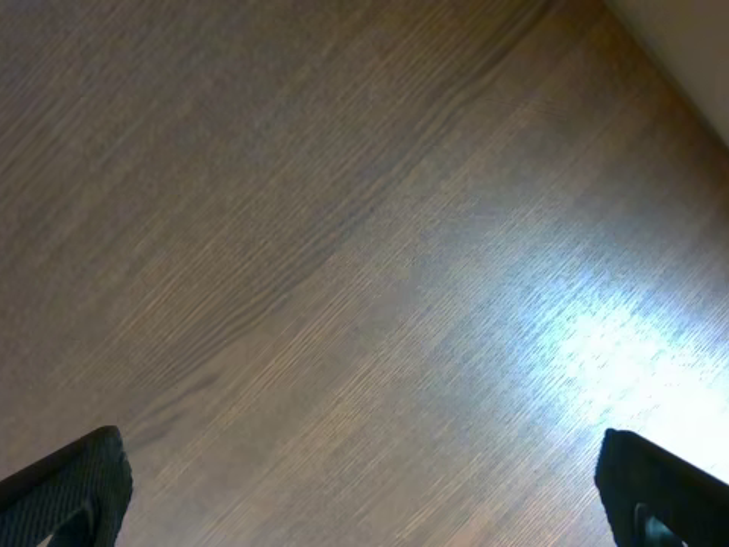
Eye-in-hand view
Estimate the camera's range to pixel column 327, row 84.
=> The camera is 0.323 meters from pixel column 327, row 84.
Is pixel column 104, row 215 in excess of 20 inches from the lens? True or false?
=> false
